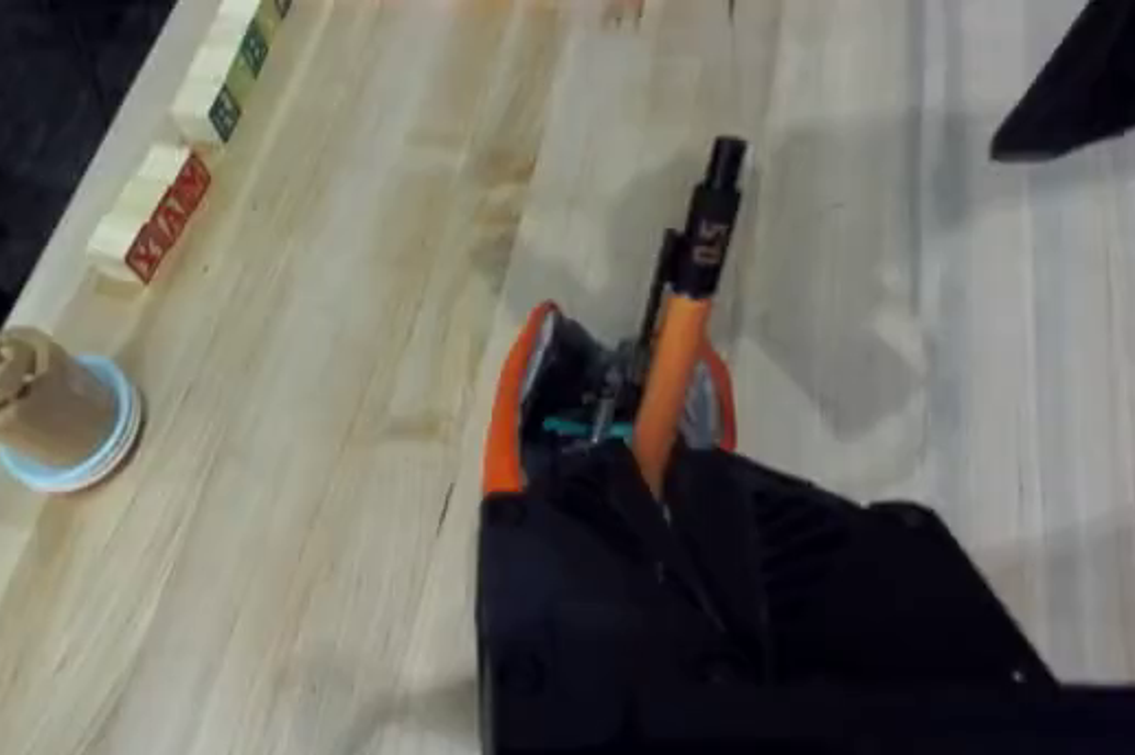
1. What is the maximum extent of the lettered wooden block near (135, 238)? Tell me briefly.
Estimated 96mm.
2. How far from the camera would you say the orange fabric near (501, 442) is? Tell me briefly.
Around 333mm.
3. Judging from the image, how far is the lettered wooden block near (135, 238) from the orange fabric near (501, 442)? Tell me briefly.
Estimated: 295mm.
